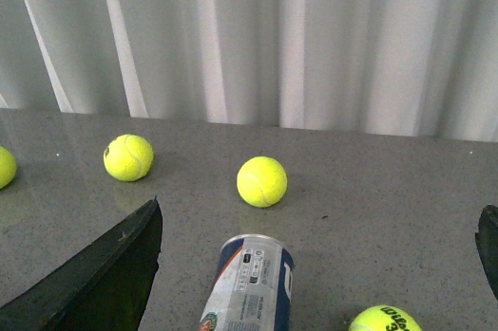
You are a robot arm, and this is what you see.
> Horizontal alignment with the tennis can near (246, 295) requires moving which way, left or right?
Left.
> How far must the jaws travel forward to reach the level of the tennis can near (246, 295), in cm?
Roughly 13.1 centimetres.
